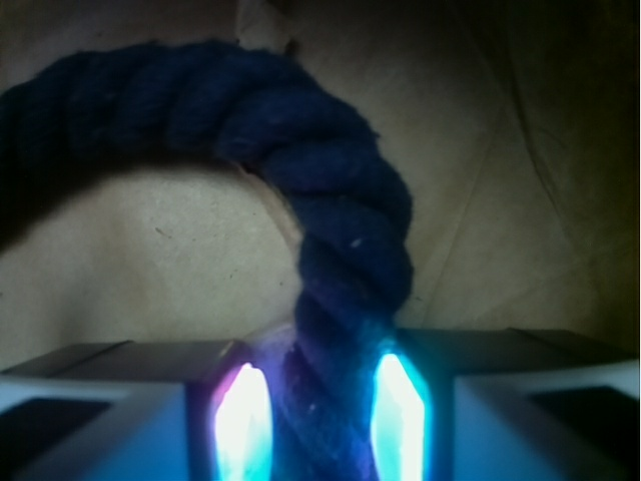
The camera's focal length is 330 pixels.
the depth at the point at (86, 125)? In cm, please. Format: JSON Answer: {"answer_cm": 6.1}
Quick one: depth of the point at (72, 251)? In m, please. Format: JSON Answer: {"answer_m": 0.062}
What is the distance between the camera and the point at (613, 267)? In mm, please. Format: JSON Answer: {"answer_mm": 61}
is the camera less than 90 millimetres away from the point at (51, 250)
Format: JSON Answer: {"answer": true}
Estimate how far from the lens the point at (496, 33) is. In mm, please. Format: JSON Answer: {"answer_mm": 60}
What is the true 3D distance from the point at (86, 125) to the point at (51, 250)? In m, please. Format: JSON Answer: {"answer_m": 0.025}
